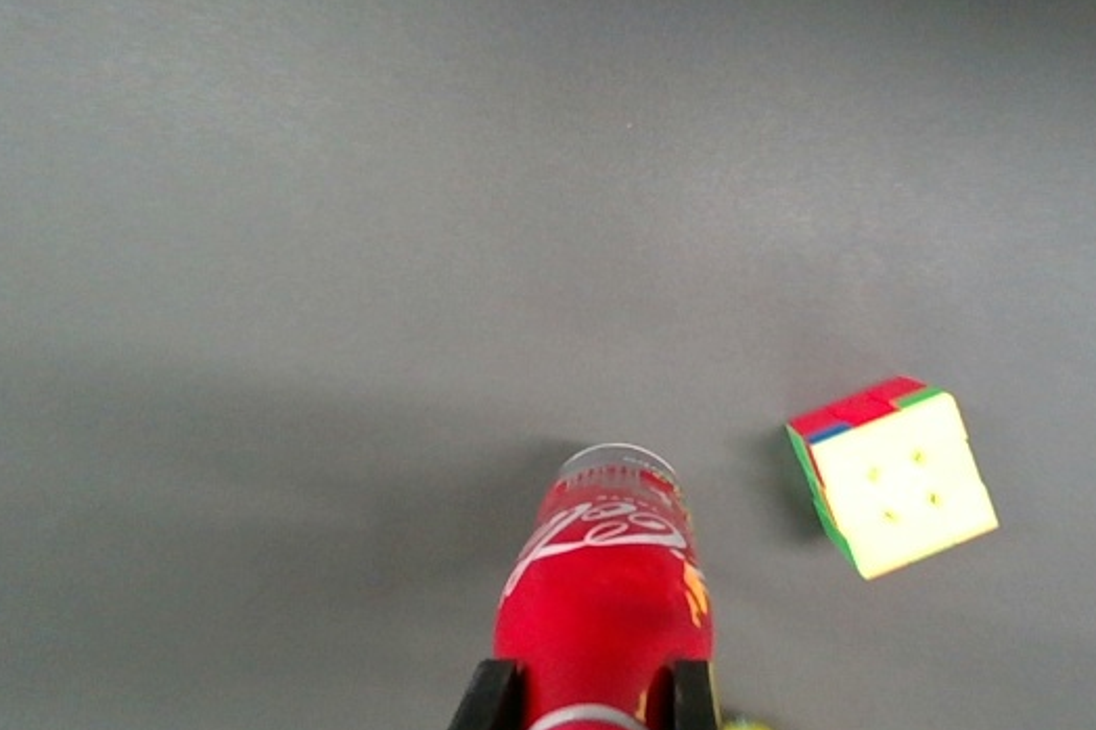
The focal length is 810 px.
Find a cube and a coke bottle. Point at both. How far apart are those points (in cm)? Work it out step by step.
Cube: at (883, 452), depth ≈ 30.5 cm
Coke bottle: at (605, 603), depth ≈ 16.5 cm
Offset across the image ≈ 10.4 cm
Depth offset = 30.5 - 16.5 = 14.0 cm
Total distance = √(offset across the image² + depth offset²) = √(10.4² + 14.0²) = 17.4 cm
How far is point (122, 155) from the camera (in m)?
0.33
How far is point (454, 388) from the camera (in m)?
0.35
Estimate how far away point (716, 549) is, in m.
0.37
